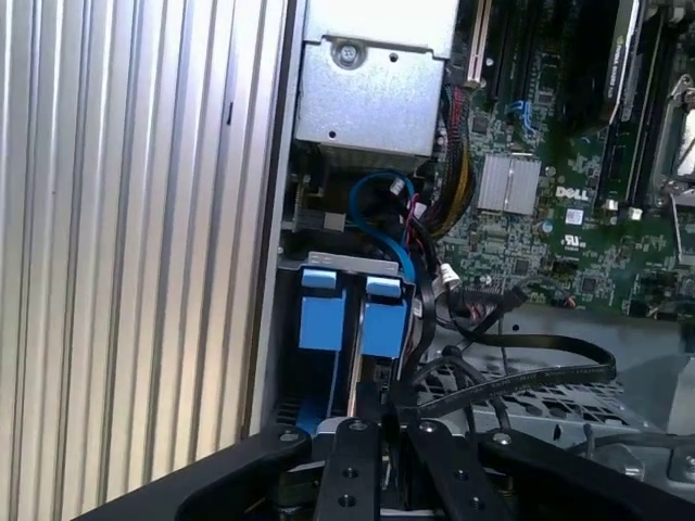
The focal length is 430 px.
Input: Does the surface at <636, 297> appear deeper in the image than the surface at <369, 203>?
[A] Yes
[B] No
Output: [A] Yes
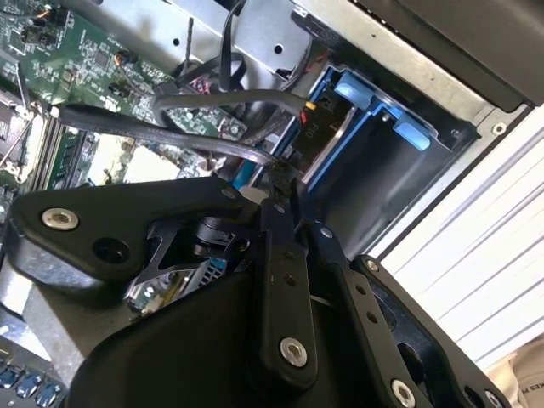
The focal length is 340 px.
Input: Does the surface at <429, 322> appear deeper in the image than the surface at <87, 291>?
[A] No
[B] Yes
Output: [B] Yes
